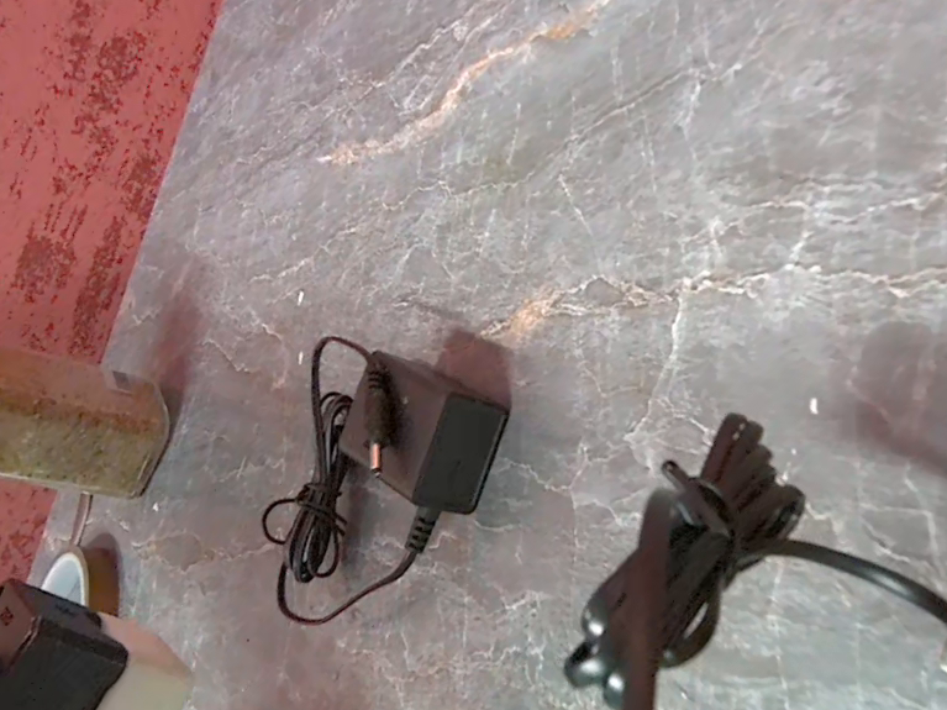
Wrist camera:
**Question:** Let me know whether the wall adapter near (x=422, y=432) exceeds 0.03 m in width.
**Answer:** Yes.

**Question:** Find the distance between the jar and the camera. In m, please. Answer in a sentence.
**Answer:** Its depth is about 0.391 m.

